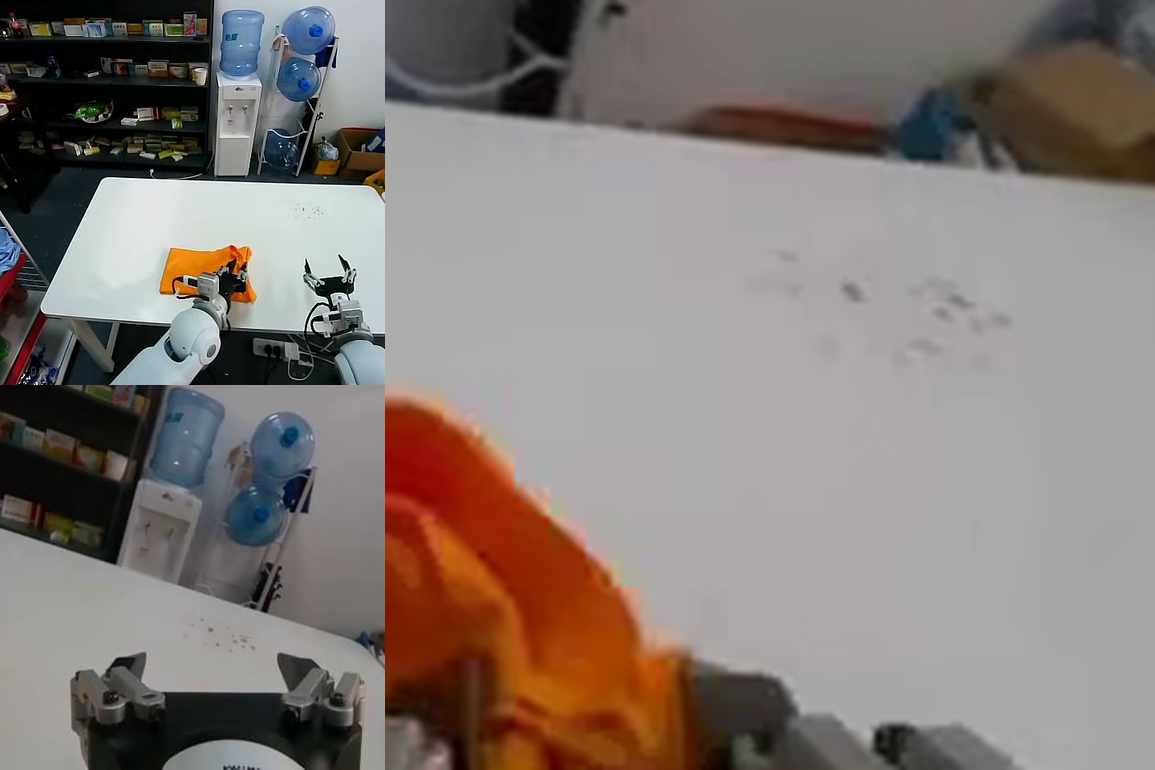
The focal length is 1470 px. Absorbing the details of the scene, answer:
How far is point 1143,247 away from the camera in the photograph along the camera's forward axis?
81.0 centimetres

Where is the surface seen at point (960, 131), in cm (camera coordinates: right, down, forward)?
(27.9, -38.5, 228.3)

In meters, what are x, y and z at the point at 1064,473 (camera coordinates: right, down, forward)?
(0.102, 0.031, 0.548)

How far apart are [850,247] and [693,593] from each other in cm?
29.6

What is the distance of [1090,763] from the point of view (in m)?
0.407

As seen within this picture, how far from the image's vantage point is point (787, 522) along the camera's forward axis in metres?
0.457

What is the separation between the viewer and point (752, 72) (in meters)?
2.310

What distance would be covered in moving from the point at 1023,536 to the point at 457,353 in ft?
0.639

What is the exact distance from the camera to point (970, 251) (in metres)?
0.717

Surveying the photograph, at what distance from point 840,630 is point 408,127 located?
1.069 ft

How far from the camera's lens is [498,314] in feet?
1.663

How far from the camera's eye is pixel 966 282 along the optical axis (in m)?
0.680

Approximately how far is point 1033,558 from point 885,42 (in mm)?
2006

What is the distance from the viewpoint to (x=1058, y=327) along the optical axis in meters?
0.668

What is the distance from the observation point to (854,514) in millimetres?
474

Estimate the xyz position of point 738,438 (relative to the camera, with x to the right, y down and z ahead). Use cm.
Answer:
(-1.2, 1.7, 49.0)

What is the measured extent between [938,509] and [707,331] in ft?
0.367
